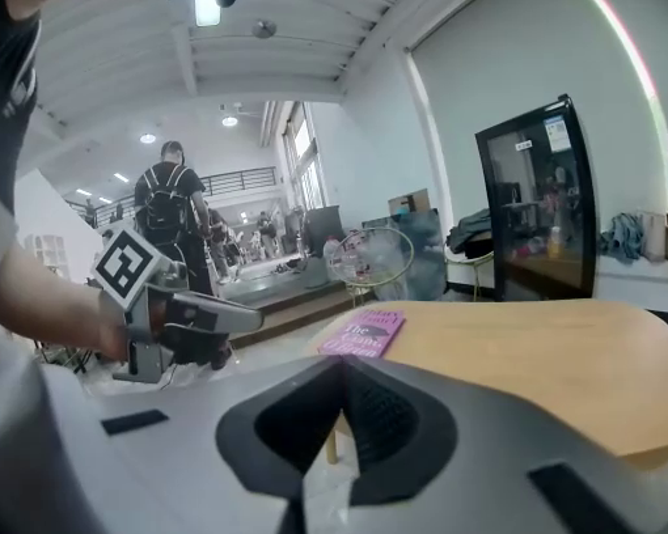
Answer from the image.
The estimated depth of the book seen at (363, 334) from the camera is 0.53 metres.
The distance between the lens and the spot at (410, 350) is 0.46 metres.
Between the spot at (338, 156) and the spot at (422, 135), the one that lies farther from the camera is the spot at (338, 156).
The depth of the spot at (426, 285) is 1.62 metres.
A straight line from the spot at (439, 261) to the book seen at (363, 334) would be 1.46 metres long.
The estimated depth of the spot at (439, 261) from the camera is 1.67 metres.
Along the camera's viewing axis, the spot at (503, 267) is 0.63 metres out.
